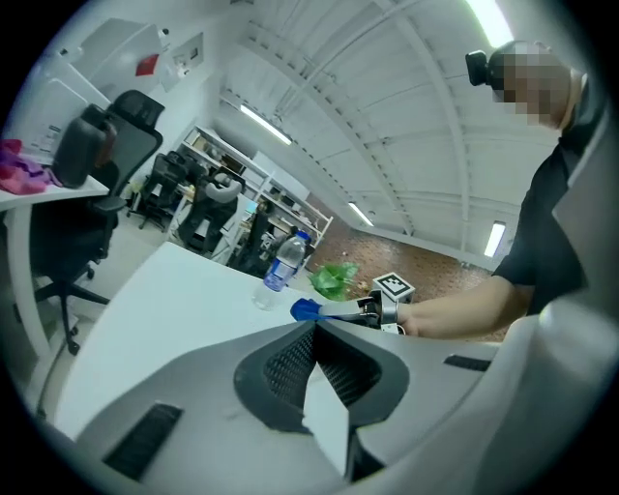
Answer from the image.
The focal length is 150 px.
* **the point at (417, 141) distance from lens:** 4.9 ft
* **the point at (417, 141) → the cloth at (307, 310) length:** 8.1 ft
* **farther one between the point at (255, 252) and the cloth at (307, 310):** The point at (255, 252)
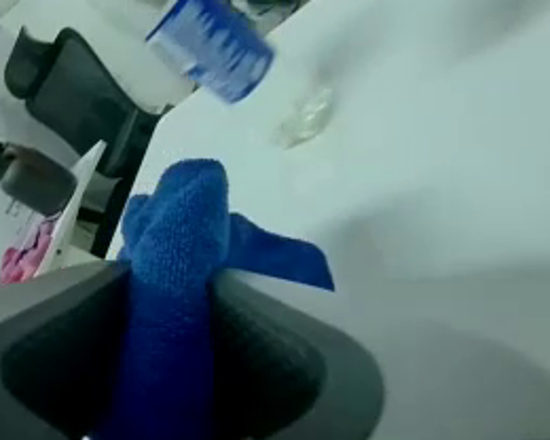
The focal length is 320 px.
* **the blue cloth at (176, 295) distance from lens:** 0.3 ft
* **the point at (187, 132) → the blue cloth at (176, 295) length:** 1.2 ft
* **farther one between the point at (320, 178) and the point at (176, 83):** The point at (176, 83)
